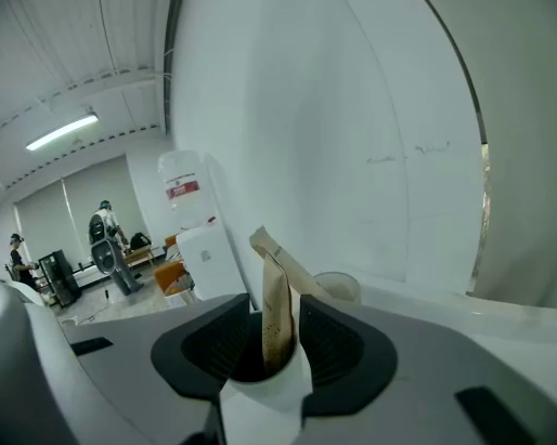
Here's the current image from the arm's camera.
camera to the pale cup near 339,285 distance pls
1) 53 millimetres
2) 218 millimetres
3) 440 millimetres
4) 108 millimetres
2

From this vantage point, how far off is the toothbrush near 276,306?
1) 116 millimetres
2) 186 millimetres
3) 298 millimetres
1

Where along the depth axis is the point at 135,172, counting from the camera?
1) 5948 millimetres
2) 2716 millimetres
2

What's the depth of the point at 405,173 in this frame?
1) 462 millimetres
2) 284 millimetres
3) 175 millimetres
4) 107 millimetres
3

